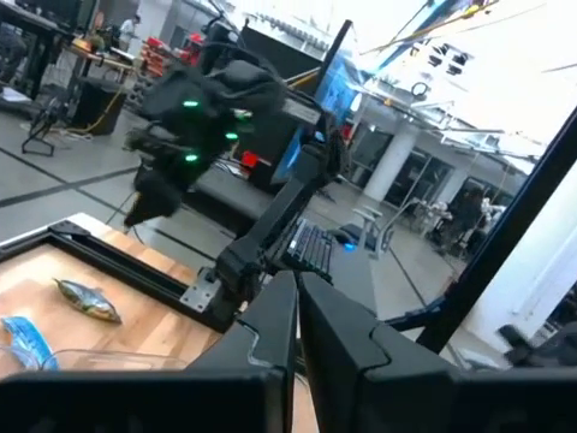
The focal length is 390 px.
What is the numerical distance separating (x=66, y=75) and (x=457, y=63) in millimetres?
4265

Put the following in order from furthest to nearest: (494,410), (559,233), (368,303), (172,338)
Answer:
(559,233) → (368,303) → (172,338) → (494,410)

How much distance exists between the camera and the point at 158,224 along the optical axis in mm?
3081

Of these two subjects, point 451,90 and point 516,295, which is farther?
point 451,90

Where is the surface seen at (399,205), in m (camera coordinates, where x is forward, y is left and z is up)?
(5.187, -1.434, 0.148)

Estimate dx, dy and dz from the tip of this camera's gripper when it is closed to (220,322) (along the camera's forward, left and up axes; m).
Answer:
(0.628, 0.134, -0.184)

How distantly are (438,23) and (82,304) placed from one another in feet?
15.342

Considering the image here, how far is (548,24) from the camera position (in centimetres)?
422.1

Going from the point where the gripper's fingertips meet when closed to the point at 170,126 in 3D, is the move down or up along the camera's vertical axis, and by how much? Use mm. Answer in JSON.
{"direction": "up", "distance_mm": 130}

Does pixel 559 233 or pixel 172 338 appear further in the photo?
pixel 559 233

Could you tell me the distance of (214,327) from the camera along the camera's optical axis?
73.5cm

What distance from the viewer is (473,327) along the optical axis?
4066 millimetres

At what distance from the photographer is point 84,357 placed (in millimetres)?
515

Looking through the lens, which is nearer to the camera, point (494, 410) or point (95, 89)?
point (494, 410)

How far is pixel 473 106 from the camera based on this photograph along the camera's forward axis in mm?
4738

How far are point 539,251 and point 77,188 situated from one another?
412.5 centimetres

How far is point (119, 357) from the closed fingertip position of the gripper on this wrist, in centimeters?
53.0

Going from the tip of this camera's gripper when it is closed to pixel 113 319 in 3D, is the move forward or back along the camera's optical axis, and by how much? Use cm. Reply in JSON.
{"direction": "forward", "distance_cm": 50.2}

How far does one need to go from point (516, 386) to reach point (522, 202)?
703mm

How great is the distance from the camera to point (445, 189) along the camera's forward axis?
16.414 feet

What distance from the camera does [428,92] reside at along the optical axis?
478.7cm

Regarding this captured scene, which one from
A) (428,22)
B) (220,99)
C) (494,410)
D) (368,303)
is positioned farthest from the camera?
(428,22)

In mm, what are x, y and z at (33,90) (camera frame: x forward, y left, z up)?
(3620, 2503, 1230)

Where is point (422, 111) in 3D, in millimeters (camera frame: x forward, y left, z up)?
(4874, -1622, 1284)

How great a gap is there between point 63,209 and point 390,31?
3.794 m

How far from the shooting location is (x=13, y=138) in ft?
10.277

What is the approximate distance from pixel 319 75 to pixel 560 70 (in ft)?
15.036
